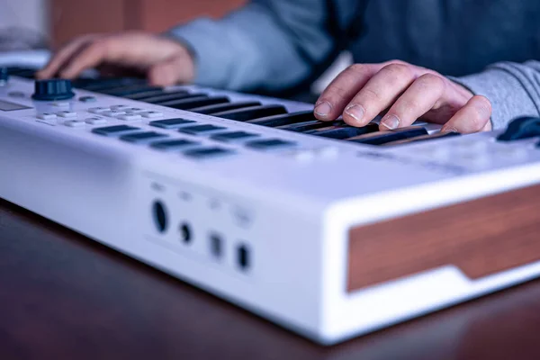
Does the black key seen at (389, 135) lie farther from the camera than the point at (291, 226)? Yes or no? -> Yes.
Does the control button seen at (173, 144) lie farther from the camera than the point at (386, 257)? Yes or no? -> Yes.
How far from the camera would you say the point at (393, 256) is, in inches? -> Somewhere near 25.0 in.
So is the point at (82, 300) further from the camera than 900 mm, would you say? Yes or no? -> No.
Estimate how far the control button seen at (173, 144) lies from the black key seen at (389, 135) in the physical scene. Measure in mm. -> About 142 mm, straight-line.
